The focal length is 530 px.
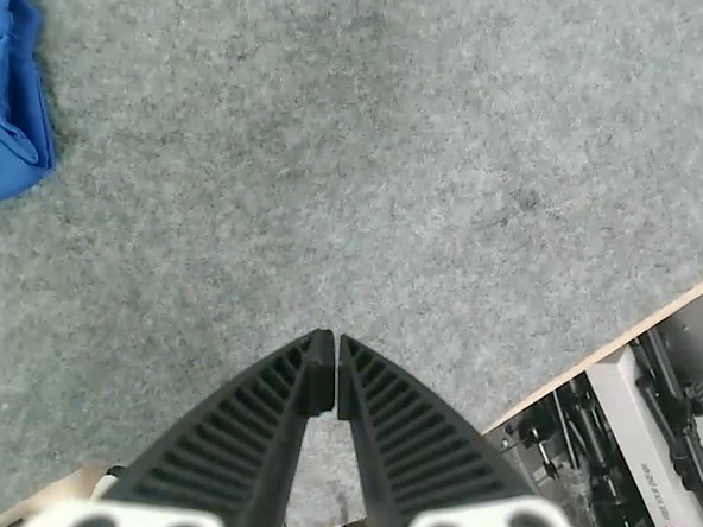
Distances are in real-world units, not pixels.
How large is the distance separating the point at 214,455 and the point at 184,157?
19.7 cm

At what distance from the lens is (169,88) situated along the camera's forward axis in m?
0.257

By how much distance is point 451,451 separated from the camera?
9.2 cm

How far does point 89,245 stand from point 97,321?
0.035m

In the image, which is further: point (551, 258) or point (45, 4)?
point (551, 258)

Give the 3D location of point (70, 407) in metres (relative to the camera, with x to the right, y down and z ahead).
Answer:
(-0.128, 0.066, 0.251)

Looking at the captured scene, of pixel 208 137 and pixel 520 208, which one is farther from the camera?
pixel 520 208

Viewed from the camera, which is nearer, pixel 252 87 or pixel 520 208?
pixel 252 87

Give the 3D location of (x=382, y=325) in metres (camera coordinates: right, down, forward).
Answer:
(0.017, 0.034, 0.287)

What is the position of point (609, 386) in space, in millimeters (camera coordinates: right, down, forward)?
(501, 238, 1025)

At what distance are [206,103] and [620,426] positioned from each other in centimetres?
106.8

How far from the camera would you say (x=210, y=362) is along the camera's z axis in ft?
0.872

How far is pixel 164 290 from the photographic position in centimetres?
26.0

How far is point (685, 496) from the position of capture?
99.9 centimetres

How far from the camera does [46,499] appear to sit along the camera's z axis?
0.253 metres

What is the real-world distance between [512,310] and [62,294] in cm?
23.2

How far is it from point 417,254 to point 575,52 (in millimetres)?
152

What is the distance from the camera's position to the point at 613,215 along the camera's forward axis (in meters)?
0.320

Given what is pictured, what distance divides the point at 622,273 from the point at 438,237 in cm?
12.4

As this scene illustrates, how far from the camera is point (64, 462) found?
0.823ft

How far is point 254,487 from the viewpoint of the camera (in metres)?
0.085
